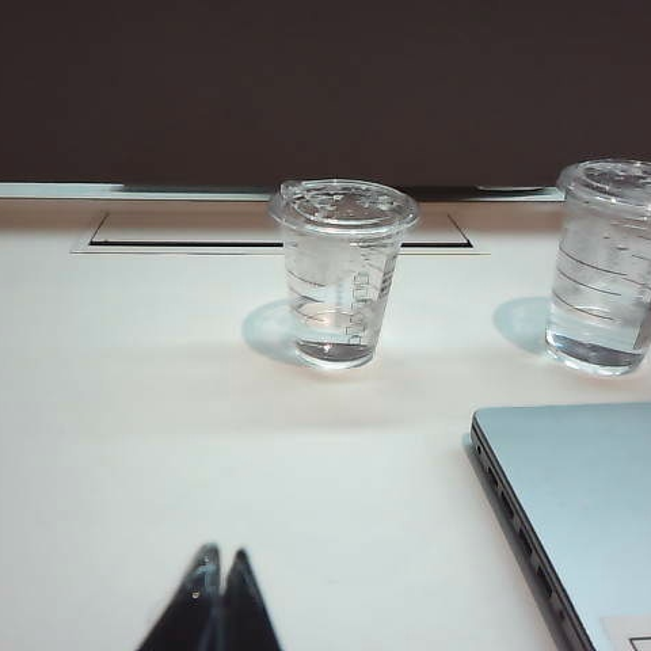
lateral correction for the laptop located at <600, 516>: right
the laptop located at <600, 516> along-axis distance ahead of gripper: 5.5 in
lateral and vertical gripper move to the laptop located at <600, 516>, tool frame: 5.9 in right / 5.1 in down
